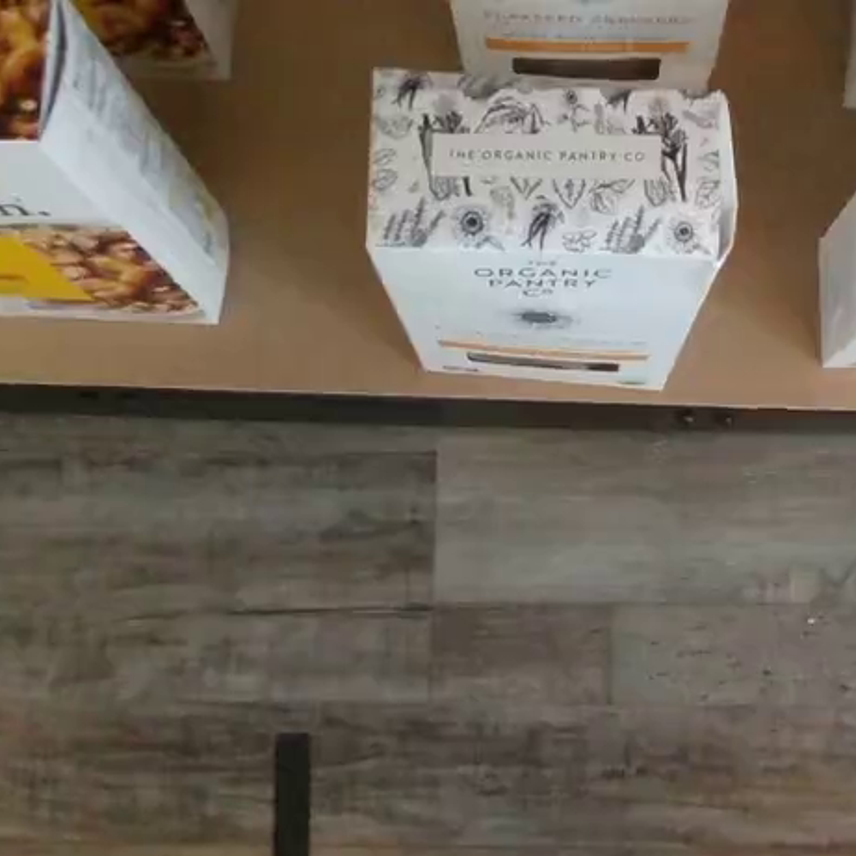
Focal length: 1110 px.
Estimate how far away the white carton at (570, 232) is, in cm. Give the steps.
True span ~ 12.3 cm
Opposite edges: (368, 217), (731, 245)
Span in pixels = sqrt((731 - 368)**2 + (245 - 217)**2) = 364 px
Distance from the camera = focal length * true span / span in pixels = 1110 * 12.3 / 364 = 37.5 cm
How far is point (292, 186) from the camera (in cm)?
56.7
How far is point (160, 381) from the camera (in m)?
0.555
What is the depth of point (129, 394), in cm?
56.9
